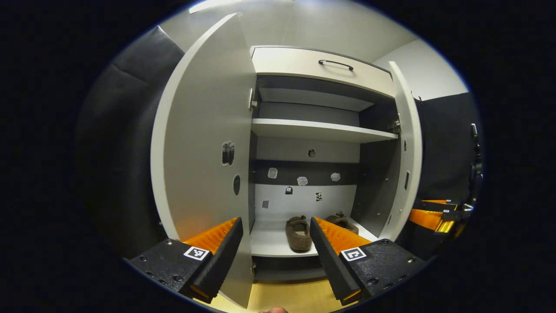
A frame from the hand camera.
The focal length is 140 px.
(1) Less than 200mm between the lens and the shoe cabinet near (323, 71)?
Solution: No.
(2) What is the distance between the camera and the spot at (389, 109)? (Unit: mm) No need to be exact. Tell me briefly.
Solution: The depth of the spot at (389, 109) is 345mm.
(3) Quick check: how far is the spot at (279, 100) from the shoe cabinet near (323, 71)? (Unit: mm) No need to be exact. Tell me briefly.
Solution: The straight-line distance between the spot at (279, 100) and the shoe cabinet near (323, 71) is 257mm.
